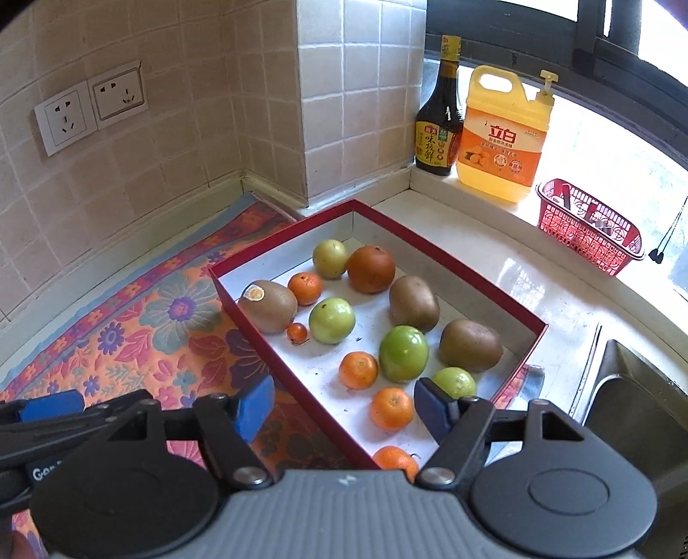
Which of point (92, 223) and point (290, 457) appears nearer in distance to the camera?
point (290, 457)

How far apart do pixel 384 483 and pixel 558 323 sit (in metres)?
0.425

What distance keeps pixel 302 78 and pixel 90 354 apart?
45.5cm

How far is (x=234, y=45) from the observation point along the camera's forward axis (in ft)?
1.157

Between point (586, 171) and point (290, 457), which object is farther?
point (586, 171)

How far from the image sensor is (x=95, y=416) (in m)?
0.103

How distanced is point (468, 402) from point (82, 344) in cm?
48.4

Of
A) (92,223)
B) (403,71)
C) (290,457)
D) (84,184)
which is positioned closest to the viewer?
(290,457)

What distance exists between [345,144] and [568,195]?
1.185 feet

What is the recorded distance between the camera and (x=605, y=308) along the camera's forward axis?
1.265 ft

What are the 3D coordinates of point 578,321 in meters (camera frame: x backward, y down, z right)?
(-0.370, 0.025, 0.333)

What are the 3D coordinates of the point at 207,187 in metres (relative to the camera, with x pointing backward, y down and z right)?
(-0.516, -0.212, -0.250)

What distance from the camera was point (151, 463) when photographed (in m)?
0.053

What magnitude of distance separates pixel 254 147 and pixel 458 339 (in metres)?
0.438

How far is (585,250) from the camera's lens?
0.386 m

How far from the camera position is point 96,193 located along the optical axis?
0.362m

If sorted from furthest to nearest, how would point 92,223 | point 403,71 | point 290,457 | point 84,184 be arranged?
point 403,71 → point 92,223 → point 84,184 → point 290,457

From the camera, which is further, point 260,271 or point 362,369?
point 260,271

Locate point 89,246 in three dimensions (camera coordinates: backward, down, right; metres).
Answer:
(-0.394, -0.095, -0.416)

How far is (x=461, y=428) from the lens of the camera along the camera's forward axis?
7.3cm

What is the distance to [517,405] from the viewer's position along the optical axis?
0.949ft

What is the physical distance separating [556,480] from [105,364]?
44.7 centimetres

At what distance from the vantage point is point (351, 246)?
18.16 inches
